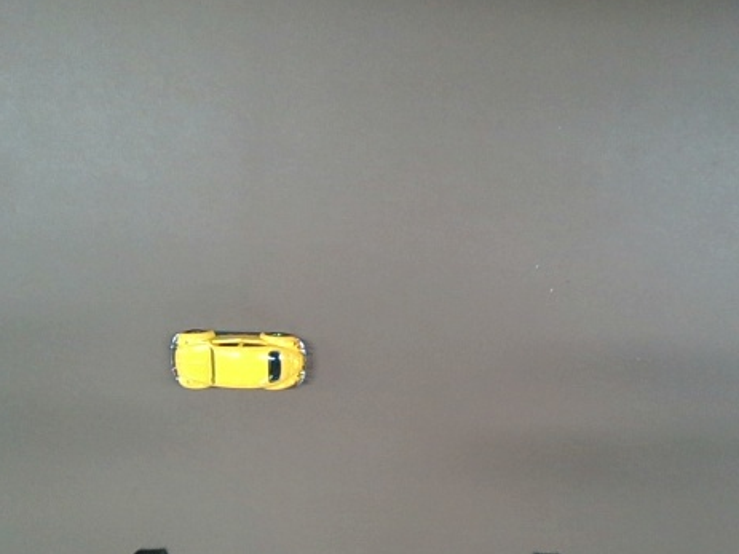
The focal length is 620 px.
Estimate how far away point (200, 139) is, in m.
0.494
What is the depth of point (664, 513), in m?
0.550
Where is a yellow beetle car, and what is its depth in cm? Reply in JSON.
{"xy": [209, 360], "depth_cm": 49.5}
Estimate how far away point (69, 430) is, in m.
0.536
